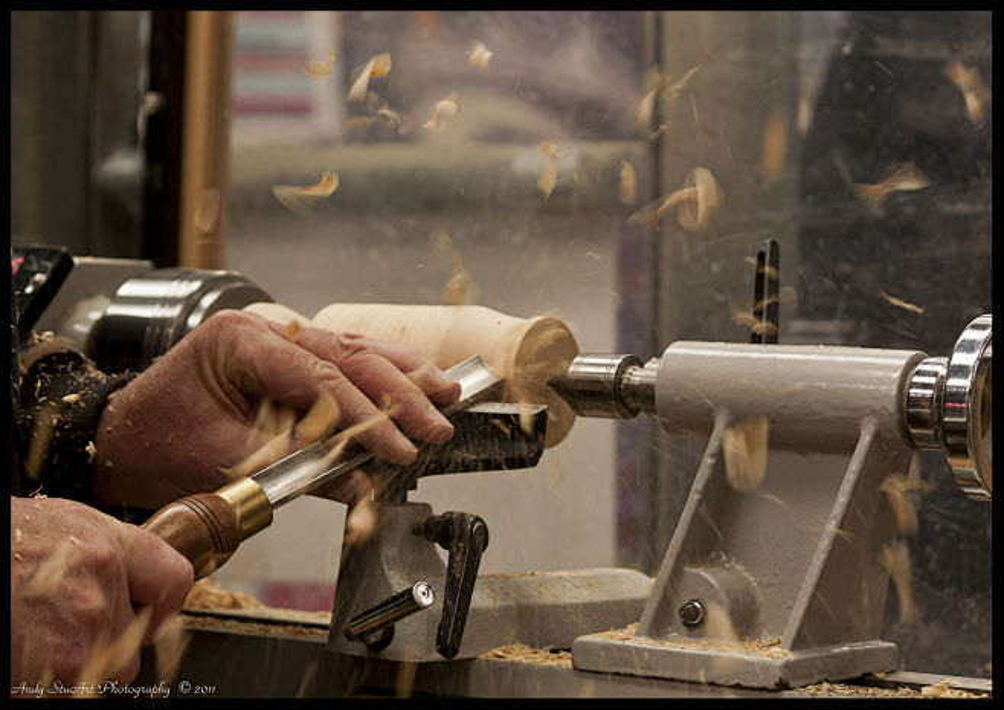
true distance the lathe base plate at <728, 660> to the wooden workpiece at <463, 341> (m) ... 0.29
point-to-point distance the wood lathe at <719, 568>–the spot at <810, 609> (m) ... 0.07
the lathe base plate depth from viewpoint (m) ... 1.05
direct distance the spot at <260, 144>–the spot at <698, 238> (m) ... 0.49
